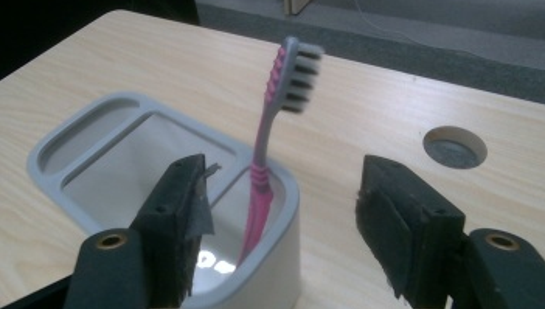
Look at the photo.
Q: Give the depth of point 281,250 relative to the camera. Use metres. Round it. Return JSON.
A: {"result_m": 0.14}
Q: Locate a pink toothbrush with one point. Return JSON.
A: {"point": [266, 173]}
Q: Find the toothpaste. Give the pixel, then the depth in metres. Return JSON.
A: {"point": null, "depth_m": null}
